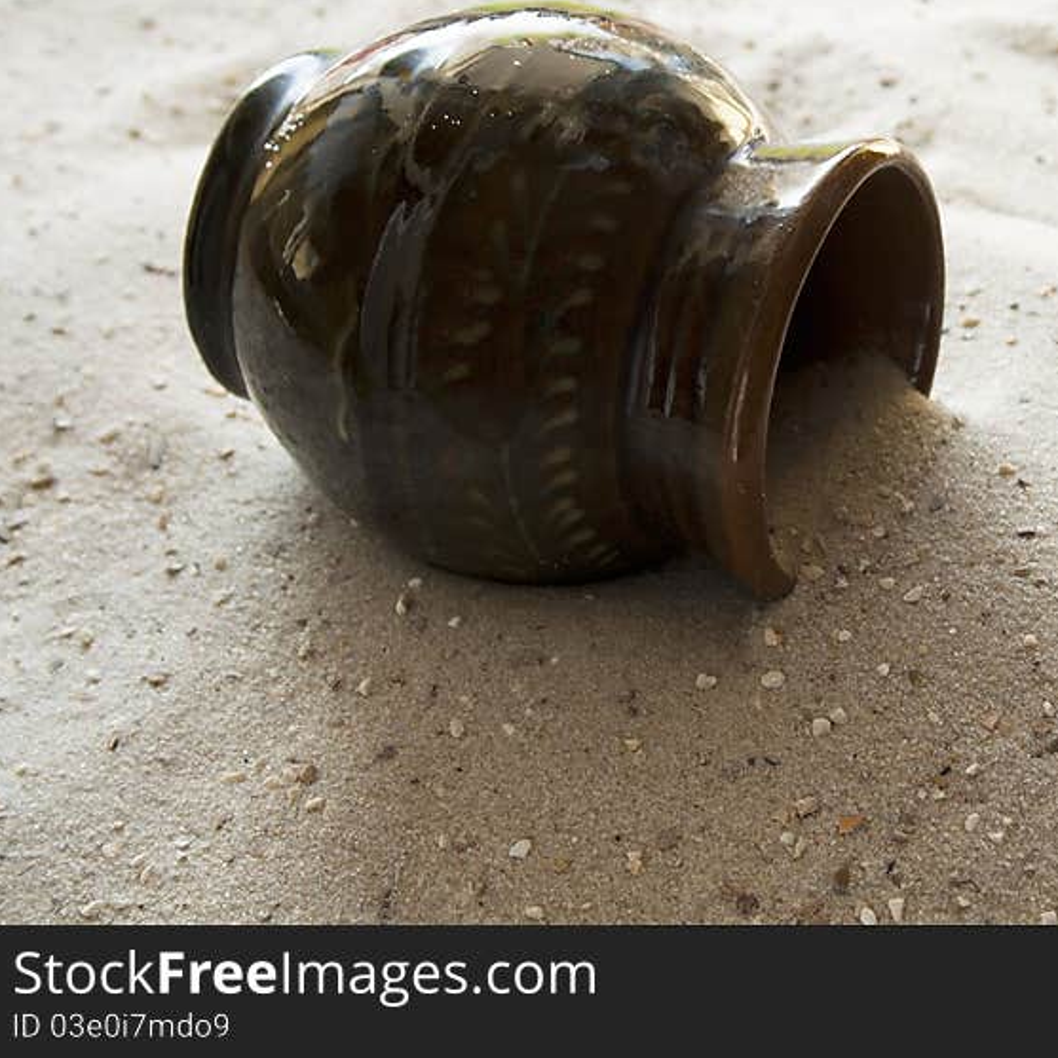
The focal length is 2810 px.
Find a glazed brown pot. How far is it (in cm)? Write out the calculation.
Location: (544, 289)
Edges: (185, 249), (937, 323)
Apparent size = √((937 − 185)² + (323 − 249)²) = 756 px
Physical size ≈ 12.2 cm
Depth = focal length × physical size ÷ apparent size = 2810 × 12.2 ÷ 756 = 45.3 cm
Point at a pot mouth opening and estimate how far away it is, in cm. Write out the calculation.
Location: (844, 314)
Edges: (741, 576), (908, 154)
Apparent size = √((908 − 741)² + (576 − 154)²) = 454 px
Physical size ≈ 8.2 cm
Depth = focal length × physical size ÷ apparent size = 2810 × 8.2 ÷ 454 = 50.8 cm
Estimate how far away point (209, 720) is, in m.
0.48
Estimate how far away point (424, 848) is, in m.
0.46
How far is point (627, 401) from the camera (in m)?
0.46
